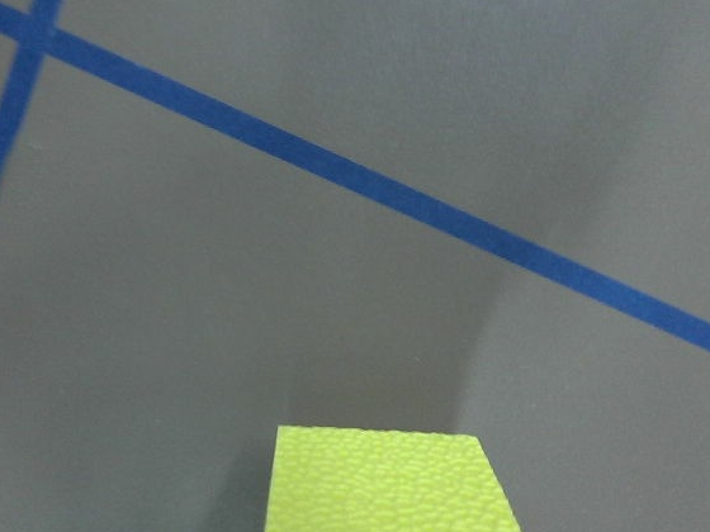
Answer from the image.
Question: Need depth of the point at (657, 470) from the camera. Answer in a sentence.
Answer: The point at (657, 470) sits about 24.1 cm away.

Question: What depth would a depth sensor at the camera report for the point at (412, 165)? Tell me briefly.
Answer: 21.7 cm or so.

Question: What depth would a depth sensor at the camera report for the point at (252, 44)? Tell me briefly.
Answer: 20.7 cm from the camera.

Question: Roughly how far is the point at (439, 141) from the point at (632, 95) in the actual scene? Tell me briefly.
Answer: 7.2 cm or so.

